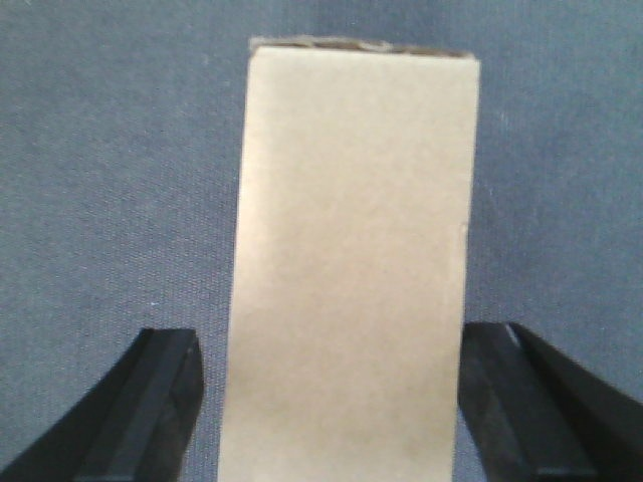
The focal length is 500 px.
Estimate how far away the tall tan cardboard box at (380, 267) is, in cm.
11.1
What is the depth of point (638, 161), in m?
0.266
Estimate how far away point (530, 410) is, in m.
0.078
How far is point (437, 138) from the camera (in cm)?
11.5
